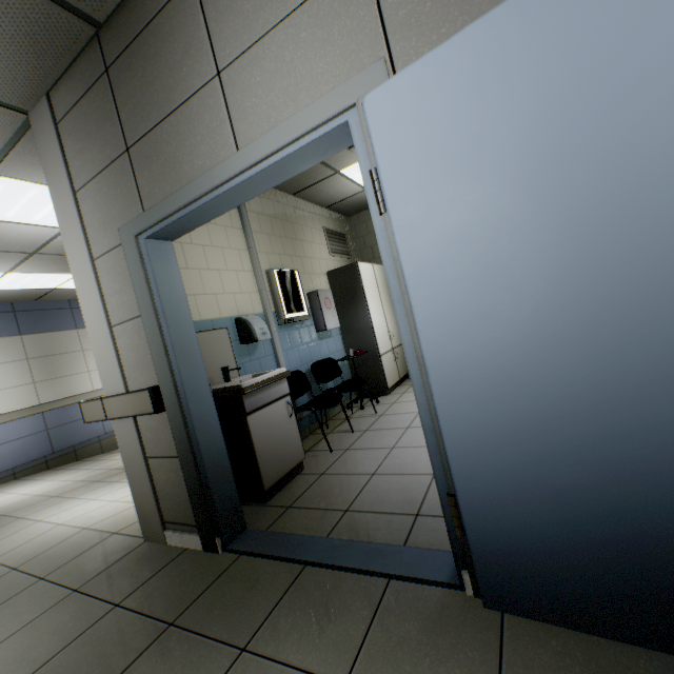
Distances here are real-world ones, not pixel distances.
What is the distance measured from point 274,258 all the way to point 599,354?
3850mm

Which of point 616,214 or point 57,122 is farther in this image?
point 57,122

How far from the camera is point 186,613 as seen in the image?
173 centimetres

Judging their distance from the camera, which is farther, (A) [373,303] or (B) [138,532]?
(A) [373,303]

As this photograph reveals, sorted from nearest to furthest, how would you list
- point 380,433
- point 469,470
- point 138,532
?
point 469,470 → point 138,532 → point 380,433

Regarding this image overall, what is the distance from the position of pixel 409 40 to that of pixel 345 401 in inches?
175

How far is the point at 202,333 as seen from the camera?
10.3 ft

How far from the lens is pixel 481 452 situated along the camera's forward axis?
1.23 m

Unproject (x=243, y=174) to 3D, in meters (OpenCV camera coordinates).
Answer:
(-0.47, -0.81, 1.68)

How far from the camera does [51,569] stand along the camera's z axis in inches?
98.6

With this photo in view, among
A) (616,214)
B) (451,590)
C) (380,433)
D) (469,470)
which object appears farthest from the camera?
(380,433)

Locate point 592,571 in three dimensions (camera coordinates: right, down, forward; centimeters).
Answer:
(84, 77, 110)

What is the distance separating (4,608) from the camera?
2160 mm

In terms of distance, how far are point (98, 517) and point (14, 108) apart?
11.6 ft

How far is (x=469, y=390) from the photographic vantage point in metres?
1.22

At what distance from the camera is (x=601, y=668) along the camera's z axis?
3.48ft

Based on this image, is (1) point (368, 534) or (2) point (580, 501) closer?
(2) point (580, 501)

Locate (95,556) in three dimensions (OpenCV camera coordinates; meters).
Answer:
(-1.81, 1.65, 2.53)

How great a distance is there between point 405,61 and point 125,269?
6.61 ft

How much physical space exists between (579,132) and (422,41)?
27.0 inches

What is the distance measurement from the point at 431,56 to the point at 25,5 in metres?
2.24

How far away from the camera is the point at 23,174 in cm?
310

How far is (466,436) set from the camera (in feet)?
4.12
